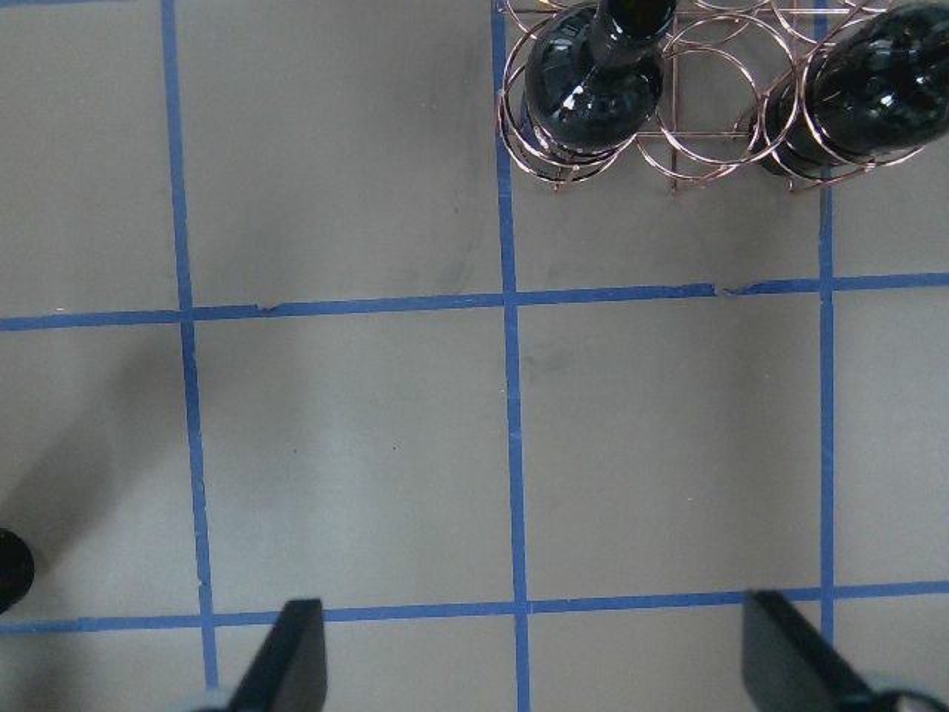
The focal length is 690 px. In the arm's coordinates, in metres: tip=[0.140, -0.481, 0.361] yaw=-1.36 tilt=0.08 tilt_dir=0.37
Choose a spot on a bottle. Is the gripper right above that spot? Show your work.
Bottle: at (568, 89)
Spot straight below the gripper: (501, 424)
Error right in the image ≈ 0.032 m
Error up in the image ≈ 0.183 m
Image right, in the arm's axes = (cos(yaw), sin(yaw)) = (cos(-1.36), sin(-1.36)) = (0.209, -0.978)
Image up, in the arm's axes = (-sin(yaw), cos(yaw)) = (0.978, 0.209)
Move = error right * image right + error up * image up = 0.032 * (0.209, -0.978) + 0.183 * (0.978, 0.209) = (0.186, 0.007) m
Target = tip + move = (0.140, -0.481) + (0.186, 0.007) = (0.326, -0.474) m
Distance to move = sqrt(0.186^2 + 0.007^2) = 0.186 m
Lined up (within 0.02 m)? 0.186 >= 0.02, so no
